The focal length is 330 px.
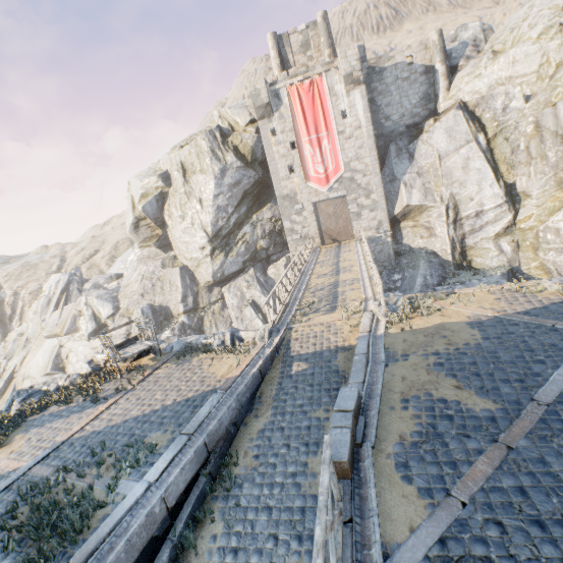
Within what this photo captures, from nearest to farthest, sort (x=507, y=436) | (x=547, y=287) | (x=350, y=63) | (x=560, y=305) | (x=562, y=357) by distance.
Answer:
(x=507, y=436) → (x=562, y=357) → (x=560, y=305) → (x=547, y=287) → (x=350, y=63)

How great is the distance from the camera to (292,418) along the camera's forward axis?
8.75 metres

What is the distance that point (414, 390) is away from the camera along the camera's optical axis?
7.55 metres

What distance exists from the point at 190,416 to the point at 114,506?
2.61 m

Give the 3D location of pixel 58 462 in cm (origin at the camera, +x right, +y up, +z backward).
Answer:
(-563, -456, -803)

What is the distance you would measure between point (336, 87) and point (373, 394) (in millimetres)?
26087

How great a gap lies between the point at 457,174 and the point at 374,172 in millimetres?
6172

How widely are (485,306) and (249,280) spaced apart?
75.2 ft

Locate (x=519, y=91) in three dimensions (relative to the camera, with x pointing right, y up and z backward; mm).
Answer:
(16801, 13480, -23628)

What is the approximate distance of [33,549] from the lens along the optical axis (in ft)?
18.8

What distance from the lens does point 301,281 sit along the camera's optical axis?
1893cm

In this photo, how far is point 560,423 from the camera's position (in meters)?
5.83

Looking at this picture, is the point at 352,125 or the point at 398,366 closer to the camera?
the point at 398,366

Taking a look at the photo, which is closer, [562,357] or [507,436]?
[507,436]

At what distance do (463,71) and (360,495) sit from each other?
105ft

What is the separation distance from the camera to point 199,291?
33.2 m

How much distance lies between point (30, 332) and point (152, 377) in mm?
36831

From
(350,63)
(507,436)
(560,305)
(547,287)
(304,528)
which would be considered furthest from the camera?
(350,63)

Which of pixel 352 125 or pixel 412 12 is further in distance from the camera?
pixel 412 12

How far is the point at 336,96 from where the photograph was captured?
26.4 meters

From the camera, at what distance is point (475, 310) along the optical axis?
34.7 feet

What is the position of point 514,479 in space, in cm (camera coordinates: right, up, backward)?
(348, -296, -503)

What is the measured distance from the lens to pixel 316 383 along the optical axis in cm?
973
